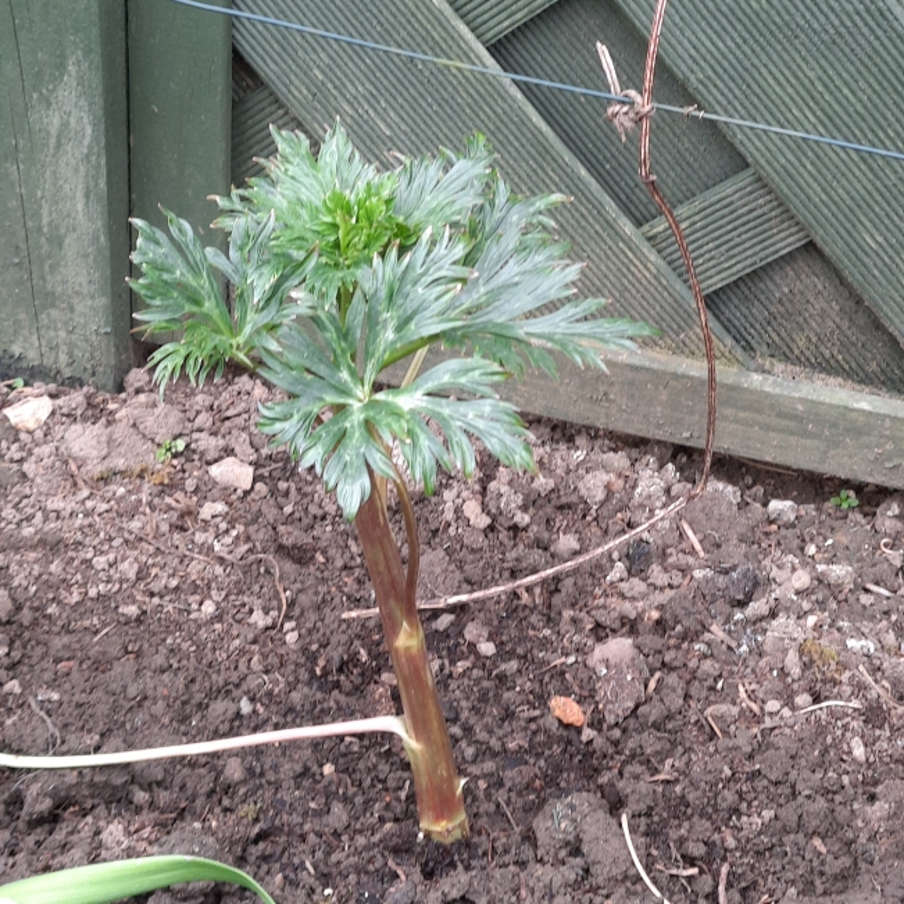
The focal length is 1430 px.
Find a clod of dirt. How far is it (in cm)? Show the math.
Location: (583, 839)
Endpoints: (546, 806), (629, 875)
Size in the image = sqrt((629 - 546)^2 + (875 - 806)^2) = 108 px
Physical size ≈ 7.4 cm
Distance = focal length * physical size / size in the image = 1430 * 7.4 / 108 = 98.0 cm
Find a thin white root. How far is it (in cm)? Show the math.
Location: (831, 704)
Endpoints: (797, 710), (858, 703)
Size in the image = sqrt((858 - 797)^2 + (710 - 703)^2) = 61 px
Physical size ≈ 4.5 cm
Distance = focal length * physical size / size in the image = 1430 * 4.5 / 61 = 105.5 cm
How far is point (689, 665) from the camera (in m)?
1.07
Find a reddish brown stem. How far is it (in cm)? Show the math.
Location: (414, 681)
Endpoints: (370, 497), (450, 842)
Size in the image = sqrt((450 - 370)^2 + (842 - 497)^2) = 354 px
Physical size ≈ 22.3 cm
Distance = focal length * physical size / size in the image = 1430 * 22.3 / 354 = 90.1 cm
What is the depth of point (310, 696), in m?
1.05
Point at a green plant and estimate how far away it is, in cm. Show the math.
Location: (361, 321)
Endpoints: (333, 132), (467, 826)
Size in the image = sqrt((467 - 333)^2 + (826 - 132)^2) = 707 px
Physical size ≈ 40.8 cm
Distance = focal length * physical size / size in the image = 1430 * 40.8 / 707 = 82.5 cm
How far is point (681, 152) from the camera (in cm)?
118.7
